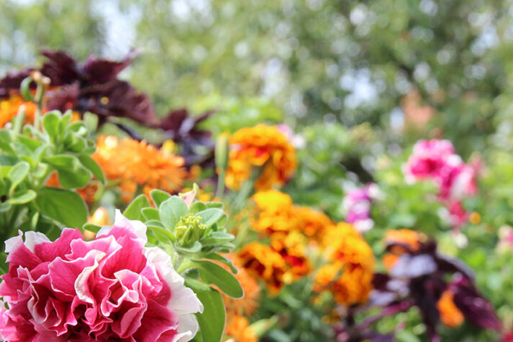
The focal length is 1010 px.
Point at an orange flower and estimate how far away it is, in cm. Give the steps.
Location: (139, 166)
Endpoints: (95, 153), (183, 180)
Size in the image = sqrt((183 - 95)^2 + (180 - 153)^2) = 92 px
Actual size ≈ 5.1 cm
Depth = focal length * actual size / size in the image = 1010 * 5.1 / 92 = 56.0 cm
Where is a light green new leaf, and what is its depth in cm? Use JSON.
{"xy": [210, 320], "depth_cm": 42.1}
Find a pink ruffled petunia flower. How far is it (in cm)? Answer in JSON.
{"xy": [96, 319], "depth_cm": 37.6}
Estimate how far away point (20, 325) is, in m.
0.38
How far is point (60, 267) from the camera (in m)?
0.38
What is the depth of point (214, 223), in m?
0.42
